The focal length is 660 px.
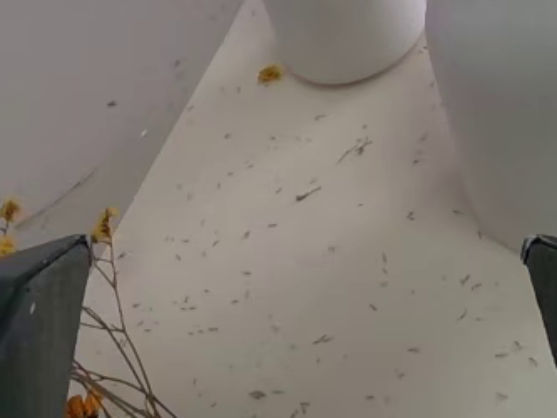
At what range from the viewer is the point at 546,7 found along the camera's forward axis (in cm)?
17.4

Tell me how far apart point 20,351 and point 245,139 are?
0.291 meters

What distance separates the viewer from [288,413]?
0.854 ft

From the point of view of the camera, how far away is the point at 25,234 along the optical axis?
1.250ft

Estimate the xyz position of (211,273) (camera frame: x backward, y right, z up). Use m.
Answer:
(-0.315, -0.032, -0.031)

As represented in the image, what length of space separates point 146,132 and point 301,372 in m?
0.189

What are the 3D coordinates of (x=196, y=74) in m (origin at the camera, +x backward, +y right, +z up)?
(-0.408, -0.051, 0.083)

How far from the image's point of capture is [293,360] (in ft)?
0.897

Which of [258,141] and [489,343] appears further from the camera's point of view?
[258,141]

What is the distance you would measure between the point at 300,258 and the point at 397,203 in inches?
1.95

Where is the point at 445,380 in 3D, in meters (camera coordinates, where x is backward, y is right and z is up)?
(-0.245, 0.061, -0.063)

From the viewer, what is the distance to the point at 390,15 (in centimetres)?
32.8

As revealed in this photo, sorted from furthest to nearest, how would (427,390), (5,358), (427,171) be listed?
(427,171) → (427,390) → (5,358)

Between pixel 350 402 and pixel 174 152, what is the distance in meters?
0.182

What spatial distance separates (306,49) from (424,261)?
12.8 centimetres

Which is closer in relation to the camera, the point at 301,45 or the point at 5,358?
the point at 5,358

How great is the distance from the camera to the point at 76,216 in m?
0.374

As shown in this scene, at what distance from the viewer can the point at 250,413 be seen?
0.874ft

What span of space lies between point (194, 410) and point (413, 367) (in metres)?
0.093

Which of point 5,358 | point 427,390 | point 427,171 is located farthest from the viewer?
point 427,171

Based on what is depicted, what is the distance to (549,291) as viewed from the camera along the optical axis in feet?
0.326

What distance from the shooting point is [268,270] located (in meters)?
0.303

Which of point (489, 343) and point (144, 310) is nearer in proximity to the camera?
point (489, 343)
